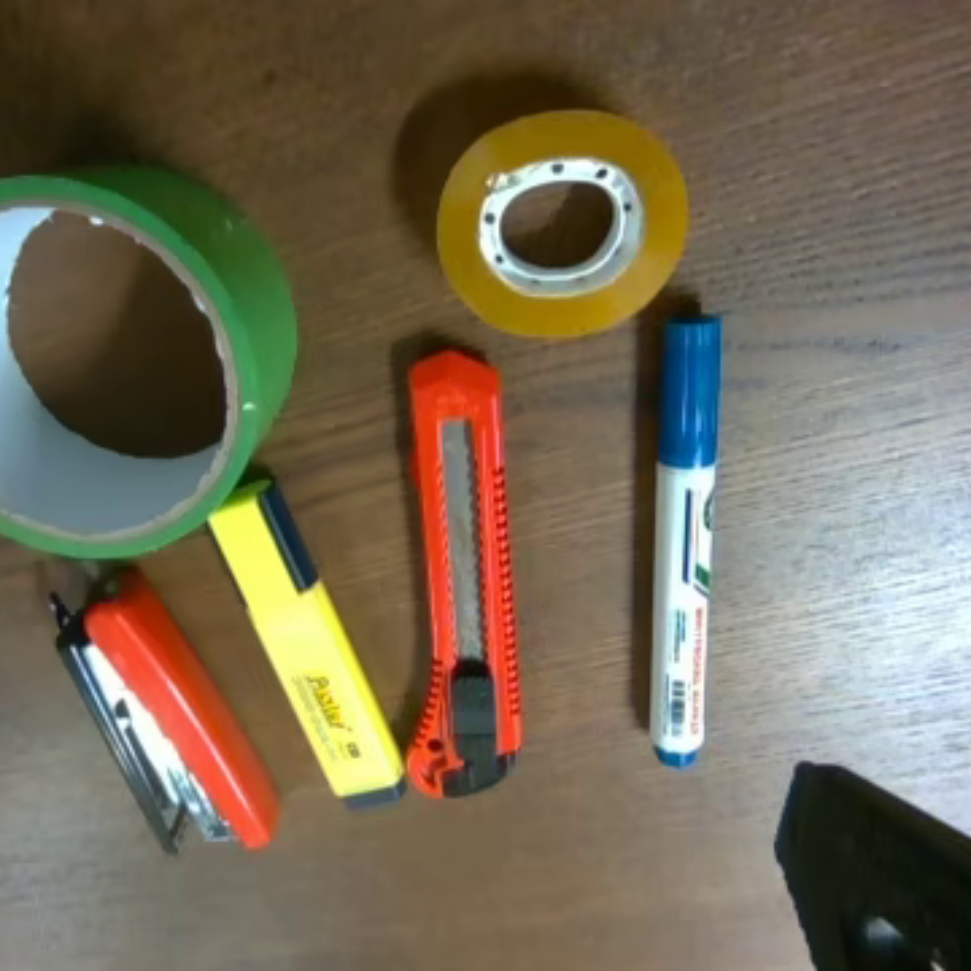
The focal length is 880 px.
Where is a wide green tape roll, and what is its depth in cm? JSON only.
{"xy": [93, 503], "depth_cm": 22.9}
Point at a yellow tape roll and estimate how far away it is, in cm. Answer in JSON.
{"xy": [559, 146], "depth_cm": 19.7}
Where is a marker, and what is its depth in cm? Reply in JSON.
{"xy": [691, 335], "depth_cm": 21.6}
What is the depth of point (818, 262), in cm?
21.9
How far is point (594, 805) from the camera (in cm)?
29.5
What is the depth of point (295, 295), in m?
0.24
